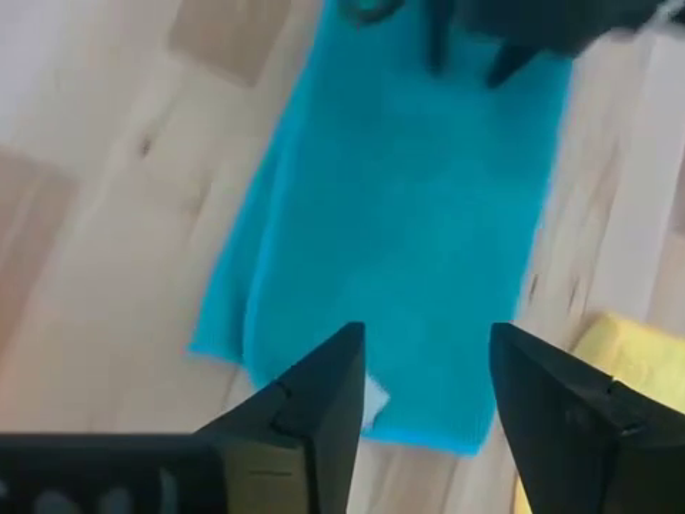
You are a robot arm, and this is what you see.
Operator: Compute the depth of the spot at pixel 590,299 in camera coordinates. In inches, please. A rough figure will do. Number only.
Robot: 10
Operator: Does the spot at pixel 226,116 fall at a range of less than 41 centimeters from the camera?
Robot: yes
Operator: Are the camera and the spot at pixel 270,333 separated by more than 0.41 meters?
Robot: no
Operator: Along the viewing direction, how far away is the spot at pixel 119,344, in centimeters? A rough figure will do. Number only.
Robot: 22
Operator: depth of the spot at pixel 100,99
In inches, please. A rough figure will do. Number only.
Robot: 9
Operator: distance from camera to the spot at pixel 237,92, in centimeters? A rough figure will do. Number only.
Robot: 24
